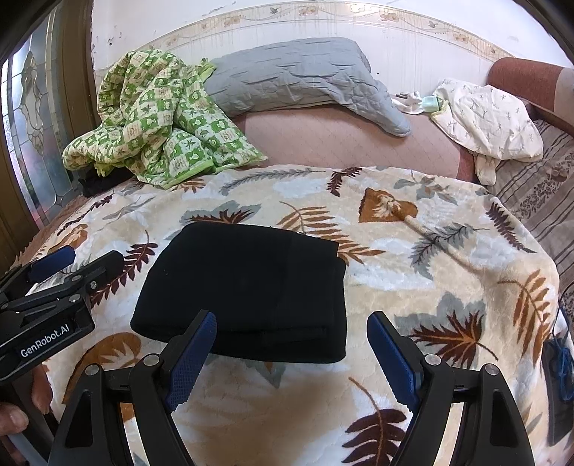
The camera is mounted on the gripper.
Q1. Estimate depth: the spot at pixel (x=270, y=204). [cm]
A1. Approximately 42.0 cm.

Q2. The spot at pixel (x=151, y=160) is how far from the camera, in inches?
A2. Its depth is about 20.4 in.

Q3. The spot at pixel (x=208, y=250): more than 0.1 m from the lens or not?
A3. Yes.

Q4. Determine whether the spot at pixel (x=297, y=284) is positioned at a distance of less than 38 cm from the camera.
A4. Yes.

